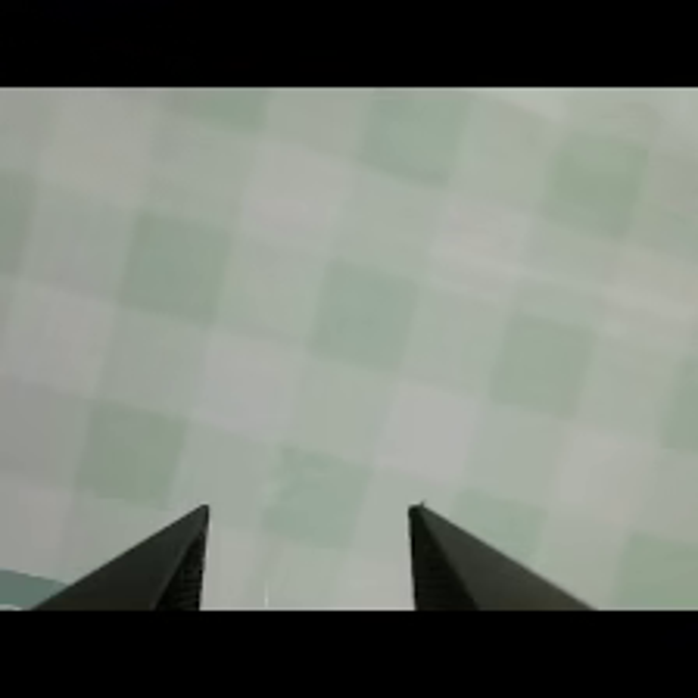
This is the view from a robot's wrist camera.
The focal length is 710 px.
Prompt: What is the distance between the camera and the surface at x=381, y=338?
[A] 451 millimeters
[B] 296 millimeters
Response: [B] 296 millimeters

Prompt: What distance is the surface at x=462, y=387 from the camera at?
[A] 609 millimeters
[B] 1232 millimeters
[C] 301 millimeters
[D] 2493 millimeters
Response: [C] 301 millimeters

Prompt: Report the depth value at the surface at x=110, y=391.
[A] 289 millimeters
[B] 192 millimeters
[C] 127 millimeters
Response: [A] 289 millimeters

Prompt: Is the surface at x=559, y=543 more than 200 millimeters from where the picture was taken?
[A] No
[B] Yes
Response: [B] Yes

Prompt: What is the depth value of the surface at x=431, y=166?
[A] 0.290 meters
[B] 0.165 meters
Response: [A] 0.290 meters

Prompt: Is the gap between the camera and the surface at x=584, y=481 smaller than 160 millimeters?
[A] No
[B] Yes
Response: [A] No

